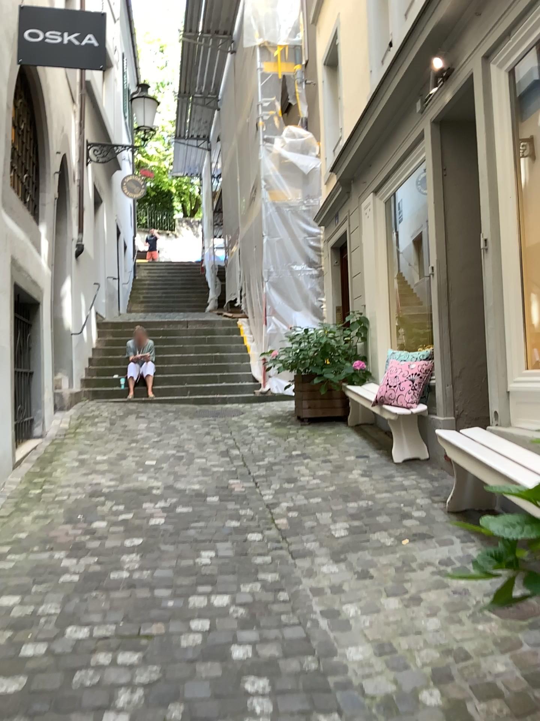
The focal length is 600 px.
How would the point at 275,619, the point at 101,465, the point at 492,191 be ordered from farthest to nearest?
the point at 101,465, the point at 492,191, the point at 275,619

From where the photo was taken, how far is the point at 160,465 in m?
4.97

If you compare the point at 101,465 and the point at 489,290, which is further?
the point at 101,465

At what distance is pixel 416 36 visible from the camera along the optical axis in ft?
13.7

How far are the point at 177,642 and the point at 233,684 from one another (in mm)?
339

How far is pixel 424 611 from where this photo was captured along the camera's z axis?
2.49 meters

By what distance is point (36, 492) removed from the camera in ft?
13.7

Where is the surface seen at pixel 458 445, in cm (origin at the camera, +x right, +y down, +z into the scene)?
(106, 49, 339)

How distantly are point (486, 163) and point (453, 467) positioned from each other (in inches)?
73.9

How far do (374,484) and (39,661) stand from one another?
263 centimetres

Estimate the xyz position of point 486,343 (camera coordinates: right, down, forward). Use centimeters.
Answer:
(135, -9, 376)

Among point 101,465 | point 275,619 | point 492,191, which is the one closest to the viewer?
point 275,619

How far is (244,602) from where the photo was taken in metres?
2.62

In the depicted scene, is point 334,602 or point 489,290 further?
point 489,290

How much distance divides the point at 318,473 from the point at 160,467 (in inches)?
50.6

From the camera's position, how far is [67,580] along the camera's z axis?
9.21 feet

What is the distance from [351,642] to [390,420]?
8.71ft

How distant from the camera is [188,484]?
4.42 m

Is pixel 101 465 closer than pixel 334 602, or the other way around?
pixel 334 602

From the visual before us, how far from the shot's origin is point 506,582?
1577 mm

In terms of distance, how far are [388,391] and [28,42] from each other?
3523 mm

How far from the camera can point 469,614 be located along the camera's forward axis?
8.02 ft

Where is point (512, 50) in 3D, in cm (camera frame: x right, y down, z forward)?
(134, -172, 335)
